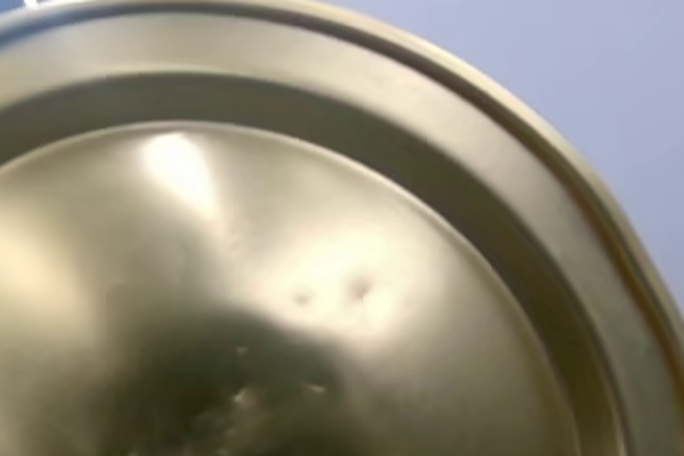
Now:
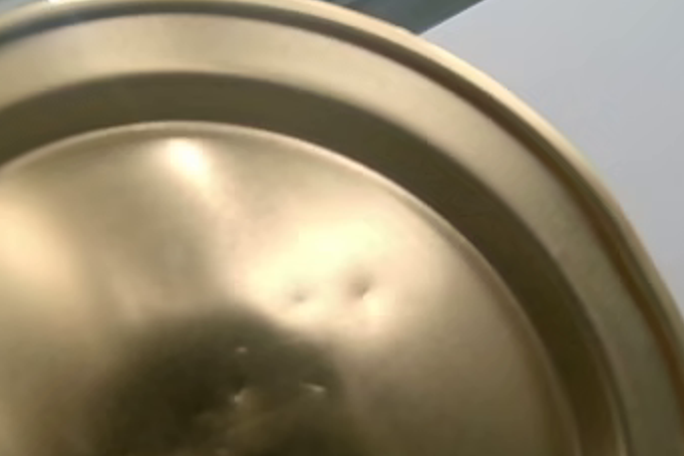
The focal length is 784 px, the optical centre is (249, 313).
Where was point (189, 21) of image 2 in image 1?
moved
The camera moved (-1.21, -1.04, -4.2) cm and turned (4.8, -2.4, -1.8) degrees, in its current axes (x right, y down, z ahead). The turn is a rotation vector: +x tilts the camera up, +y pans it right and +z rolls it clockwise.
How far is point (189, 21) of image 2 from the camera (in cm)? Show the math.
Same point in image 1: it moved, so can't triangulate
Depth by eye ≈ 14.1 cm
